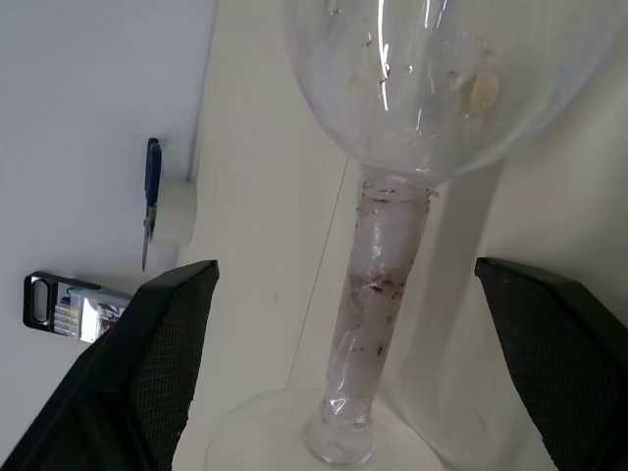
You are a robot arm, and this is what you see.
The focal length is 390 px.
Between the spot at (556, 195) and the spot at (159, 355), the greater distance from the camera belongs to the spot at (556, 195).
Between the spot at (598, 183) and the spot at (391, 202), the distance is 4 cm.
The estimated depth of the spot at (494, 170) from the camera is 10 cm.
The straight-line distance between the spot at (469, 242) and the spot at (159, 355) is 9 cm.
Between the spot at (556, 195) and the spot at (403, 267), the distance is 4 cm.
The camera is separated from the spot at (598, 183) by 8 cm.
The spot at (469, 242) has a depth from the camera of 11 cm.
